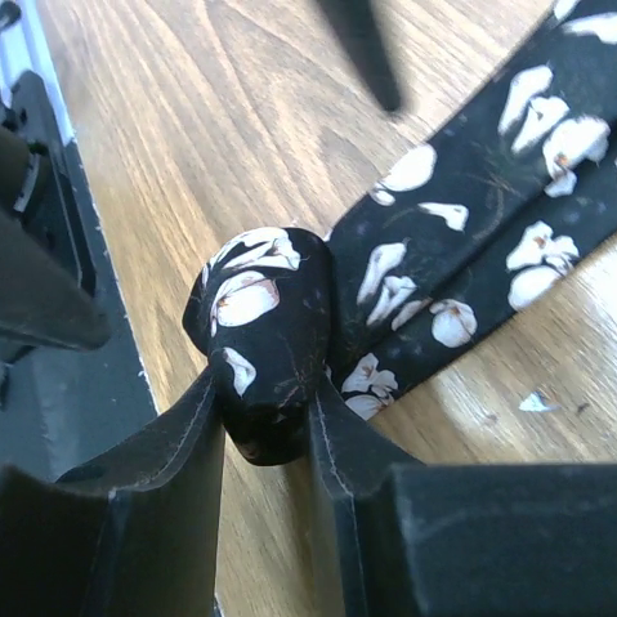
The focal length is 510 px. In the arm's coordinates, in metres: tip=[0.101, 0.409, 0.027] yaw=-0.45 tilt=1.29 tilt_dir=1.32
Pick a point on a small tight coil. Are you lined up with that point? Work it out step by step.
Small tight coil: pixel (258, 316)
Where the gripper would land if it went straight down: (266, 378)
Gap right in the image ≈ 0.023 m
Gap up in the image ≈ 0.005 m
Image right, in the arm's axes = (cos(yaw), sin(yaw)) = (cos(-0.45), sin(-0.45)) = (0.900, -0.435)
Image up, in the arm's axes = (-sin(yaw), cos(yaw)) = (0.435, 0.900)
Move = gap right × image right + gap up × image up = 0.023 × (0.900, -0.435) + 0.005 × (0.435, 0.900) = (0.023, -0.006) m
New position = tip + move = (0.101, 0.409) + (0.023, -0.006) = (0.124, 0.403) m
Distance to move = √(0.023² + (-0.006)²) = 0.024 m
Lined up (within 0.02 m)? 0.024 ≥ 0.02, so no
